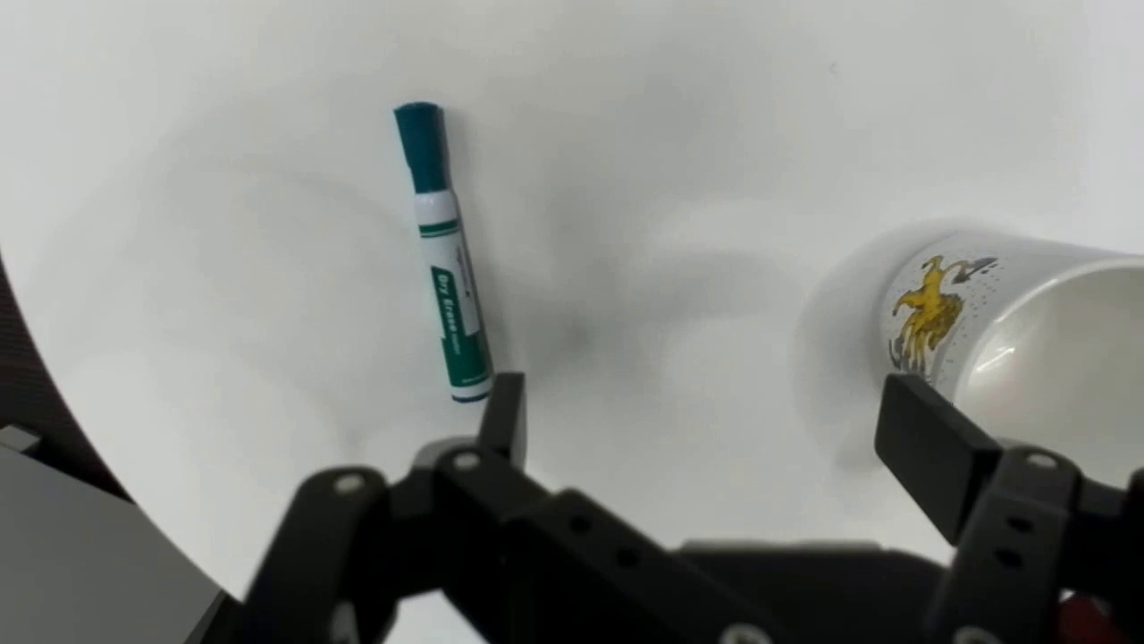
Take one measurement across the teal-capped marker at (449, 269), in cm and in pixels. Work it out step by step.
True span ≈ 13.5 cm
Opposite edges: (416, 101), (475, 400)
Span in the image = √((475 - 416)² + (400 - 101)²) = 305 px
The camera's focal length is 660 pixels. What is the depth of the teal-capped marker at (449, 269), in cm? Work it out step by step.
Distance from the camera = focal length · true span / span in the image = 660 · 13.5 / 305 = 29.2 cm
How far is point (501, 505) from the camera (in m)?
0.100
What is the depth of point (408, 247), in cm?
29.6
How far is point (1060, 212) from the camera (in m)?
0.286
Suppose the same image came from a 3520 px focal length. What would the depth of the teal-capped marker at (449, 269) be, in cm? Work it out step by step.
Distance from the camera = focal length · true span / span in the image = 3520 · 13.5 / 305 = 155.8 cm
